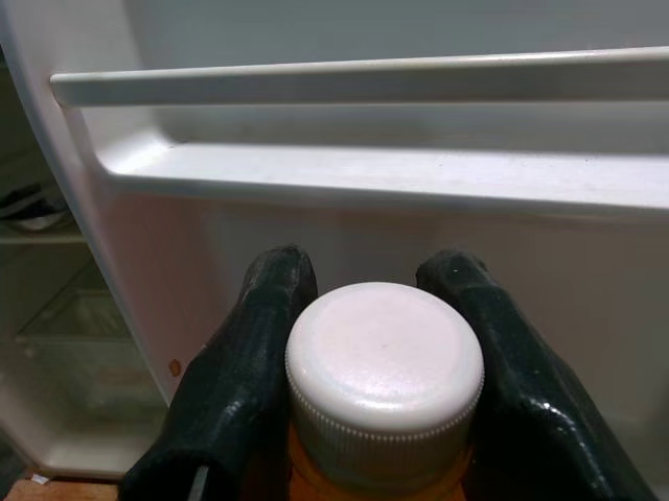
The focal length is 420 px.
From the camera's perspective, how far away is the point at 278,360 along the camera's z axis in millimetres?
62

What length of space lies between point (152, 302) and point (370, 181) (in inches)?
7.31

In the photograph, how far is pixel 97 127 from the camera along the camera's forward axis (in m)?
0.21

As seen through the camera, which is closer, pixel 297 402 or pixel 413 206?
pixel 297 402

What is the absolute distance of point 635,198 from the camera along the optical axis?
14.3 cm

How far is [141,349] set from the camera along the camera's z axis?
0.29 m

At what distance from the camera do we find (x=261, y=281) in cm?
7.8

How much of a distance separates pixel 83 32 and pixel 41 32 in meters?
0.02

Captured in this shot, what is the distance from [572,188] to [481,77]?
0.06 meters

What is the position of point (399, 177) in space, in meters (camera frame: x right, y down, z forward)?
(0.027, -0.028, 0.176)

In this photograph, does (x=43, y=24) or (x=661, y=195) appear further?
(x=43, y=24)

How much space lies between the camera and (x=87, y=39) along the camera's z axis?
0.693 ft

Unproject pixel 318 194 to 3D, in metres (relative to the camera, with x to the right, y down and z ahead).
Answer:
(-0.007, -0.021, 0.180)

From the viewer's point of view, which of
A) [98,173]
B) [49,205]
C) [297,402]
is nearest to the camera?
[297,402]

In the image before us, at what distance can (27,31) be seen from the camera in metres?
0.19

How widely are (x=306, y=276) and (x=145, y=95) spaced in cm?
14.4

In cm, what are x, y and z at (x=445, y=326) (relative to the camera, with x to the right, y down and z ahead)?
(1.7, 1.3, 6.6)

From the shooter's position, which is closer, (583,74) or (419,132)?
(583,74)

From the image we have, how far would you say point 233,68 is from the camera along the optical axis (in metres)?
0.16

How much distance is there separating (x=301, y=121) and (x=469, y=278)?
0.16 metres

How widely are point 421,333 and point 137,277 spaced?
0.25m

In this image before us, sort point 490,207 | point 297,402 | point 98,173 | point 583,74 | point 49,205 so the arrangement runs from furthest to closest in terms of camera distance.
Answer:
1. point 49,205
2. point 98,173
3. point 490,207
4. point 583,74
5. point 297,402

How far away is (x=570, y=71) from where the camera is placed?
12.3 cm
